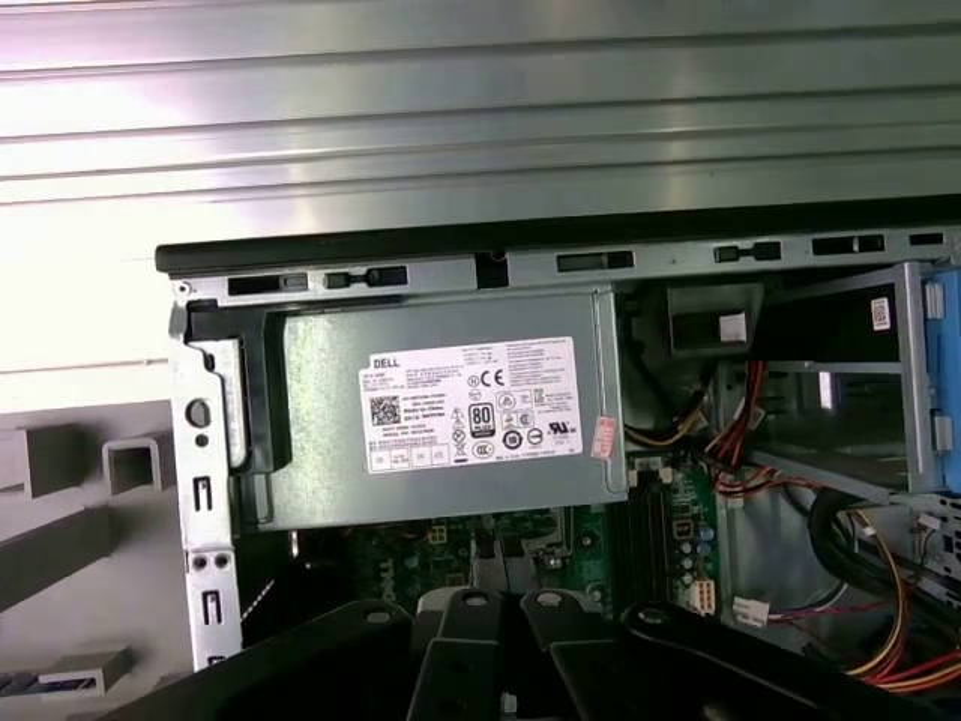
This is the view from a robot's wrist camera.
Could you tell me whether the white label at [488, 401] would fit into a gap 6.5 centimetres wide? yep
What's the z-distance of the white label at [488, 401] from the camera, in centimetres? approx. 21.5 centimetres
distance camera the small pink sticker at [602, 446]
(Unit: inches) approx. 8.5 inches
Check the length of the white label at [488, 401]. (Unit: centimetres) approx. 7.7 centimetres
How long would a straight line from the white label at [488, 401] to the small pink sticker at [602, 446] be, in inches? approx. 1.8 inches
